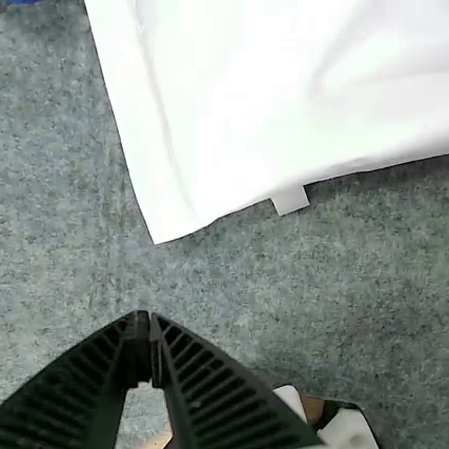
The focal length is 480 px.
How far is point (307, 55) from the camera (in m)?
0.192
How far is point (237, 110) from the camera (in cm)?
20.0
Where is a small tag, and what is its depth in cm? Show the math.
Position in the image: (290, 201)
Opposite edges: (274, 205), (305, 193)
Apparent size = √((305 − 274)² + (205 − 193)²) = 33 px
Actual size ≈ 1.4 cm
Depth = focal length × actual size ÷ apparent size = 480 × 1.4 ÷ 33 = 20.4 cm
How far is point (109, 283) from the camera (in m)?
0.226
